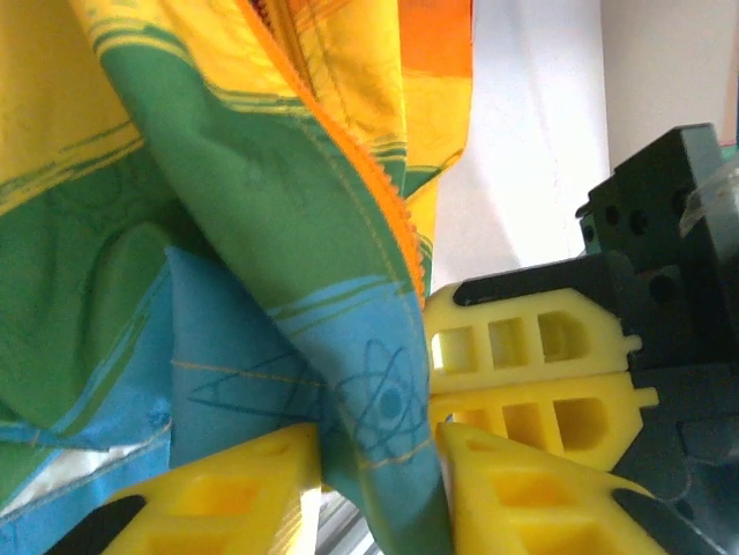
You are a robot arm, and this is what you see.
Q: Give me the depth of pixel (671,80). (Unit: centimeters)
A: approximately 55.4 cm
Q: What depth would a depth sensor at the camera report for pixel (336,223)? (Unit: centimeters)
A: approximately 7.5 cm
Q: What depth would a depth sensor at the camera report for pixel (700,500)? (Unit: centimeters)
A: approximately 11.2 cm
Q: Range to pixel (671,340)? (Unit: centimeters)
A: approximately 9.6 cm
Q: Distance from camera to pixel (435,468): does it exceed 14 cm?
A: nope
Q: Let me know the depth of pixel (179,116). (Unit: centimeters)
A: approximately 7.2 cm
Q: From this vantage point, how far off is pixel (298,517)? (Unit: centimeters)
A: approximately 7.1 cm
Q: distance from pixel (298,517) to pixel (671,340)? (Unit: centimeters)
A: approximately 8.3 cm
